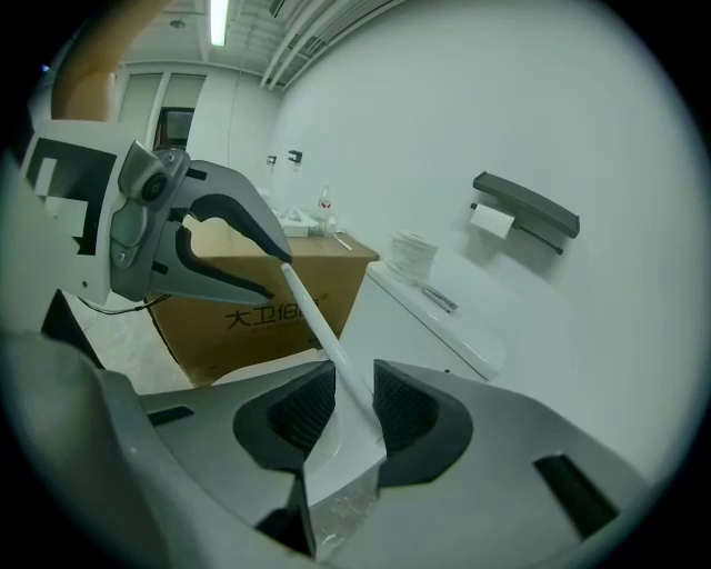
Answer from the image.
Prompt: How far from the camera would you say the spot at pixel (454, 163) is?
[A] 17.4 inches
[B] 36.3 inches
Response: A

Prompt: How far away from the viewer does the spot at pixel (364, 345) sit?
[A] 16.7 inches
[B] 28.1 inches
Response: A

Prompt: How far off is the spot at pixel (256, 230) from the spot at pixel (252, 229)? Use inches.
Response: 0.1 inches.

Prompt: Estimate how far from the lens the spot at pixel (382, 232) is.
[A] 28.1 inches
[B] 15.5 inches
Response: A

